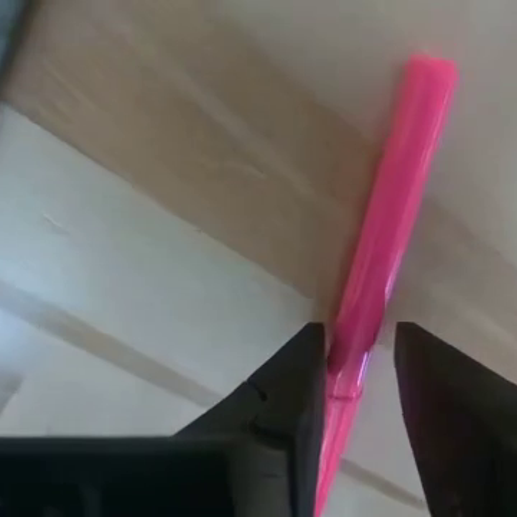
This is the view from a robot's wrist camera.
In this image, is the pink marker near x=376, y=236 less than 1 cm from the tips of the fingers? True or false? False.
